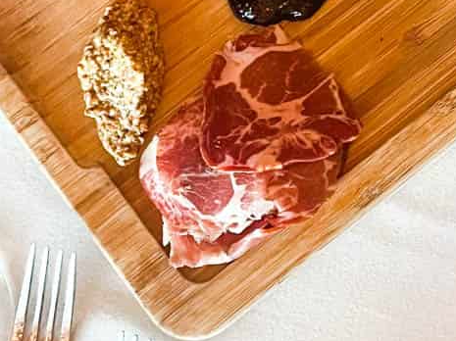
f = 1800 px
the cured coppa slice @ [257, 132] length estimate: 10 cm.
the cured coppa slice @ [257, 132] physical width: 7 cm.
